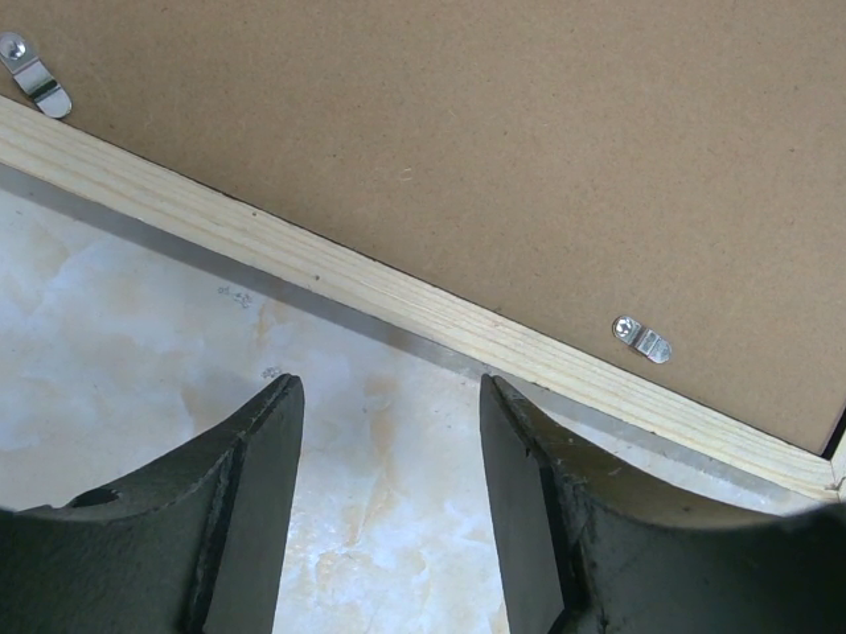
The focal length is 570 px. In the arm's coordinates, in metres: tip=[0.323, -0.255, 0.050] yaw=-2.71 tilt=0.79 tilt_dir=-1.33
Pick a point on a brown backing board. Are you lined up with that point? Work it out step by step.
Brown backing board: at (604, 159)
Where the gripper would land if lowered vertically: (370, 367)
Gap right in the picture ≈ 0.073 m
Gap up in the picture ≈ 0.065 m
Picture right, in the arm's axes = (cos(yaw), sin(yaw)) = (cos(-2.71), sin(-2.71)) = (-0.908, -0.418)
Picture up, in the arm's axes = (-sin(yaw), cos(yaw)) = (0.418, -0.908)
Move = gap right × picture right + gap up × picture up = 0.073 × (-0.908, -0.418) + 0.065 × (0.418, -0.908) = (-0.039, -0.090) m
Target = tip + move = (0.323, -0.255) + (-0.039, -0.090) = (0.284, -0.345) m
Length of the move = √((-0.039)² + (-0.090)²) = 0.098 m
Lined up (within 0.02 m)? 0.098 ≥ 0.02, so no
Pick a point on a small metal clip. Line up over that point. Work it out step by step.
Small metal clip: at (16, 53)
Where the gripper would land if lowered vertically: (370, 367)
Gap right in the picture ≈ -0.092 m
Gap up in the picture ≈ 0.085 m
Picture right, in the arm's axes = (cos(yaw), sin(yaw)) = (cos(-2.71), sin(-2.71)) = (-0.908, -0.418)
Picture up, in the arm's axes = (-sin(yaw), cos(yaw)) = (0.418, -0.908)
Move = gap right × picture right + gap up × picture up = -0.092 × (-0.908, -0.418) + 0.085 × (0.418, -0.908) = (0.119, -0.039) m
Target = tip + move = (0.323, -0.255) + (0.119, -0.039) = (0.442, -0.294) m
Length of the move = √(0.119² + (-0.039)²) = 0.125 m
Already lined up (within 0.02 m)? 0.125 ≥ 0.02, so no
